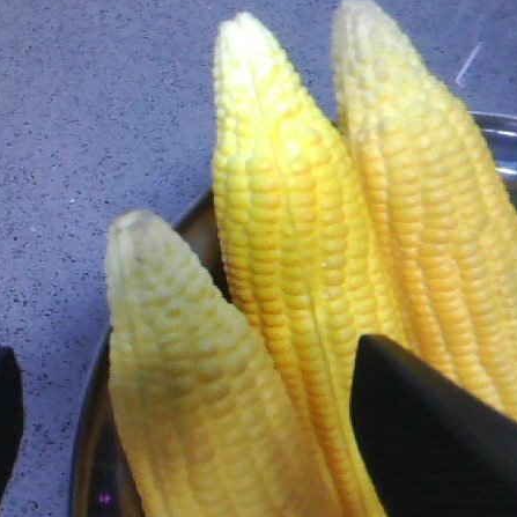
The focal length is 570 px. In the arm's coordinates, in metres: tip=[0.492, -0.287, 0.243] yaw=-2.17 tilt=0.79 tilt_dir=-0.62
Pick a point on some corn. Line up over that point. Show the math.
Corn: pixel (218, 444)
Where the gripper would land: (186, 381)
Offset right in the picture ≈ 0.008 m
Offset up in the picture ≈ -0.012 m
Picture right, in the arm's axes = (cos(yaw), sin(yaw)) = (cos(-2.17), sin(-2.17)) = (-0.564, -0.826)
Picture up, in the arm's axes = (-sin(yaw), cos(yaw)) = (0.826, -0.564)
Move = offset right · picture right + offset up · picture up = 0.008 · (-0.564, -0.826) + (-0.012) · (0.826, -0.564) = (-0.014, 0.000) m
New position = tip + move = (0.492, -0.287) + (-0.014, 0.000) = (0.478, -0.287) m
Distance to move = √((-0.014)² + 0.000²) = 0.014 m
Lined up to begin with (within 0.02 m)? 0.014 < 0.02, so yes
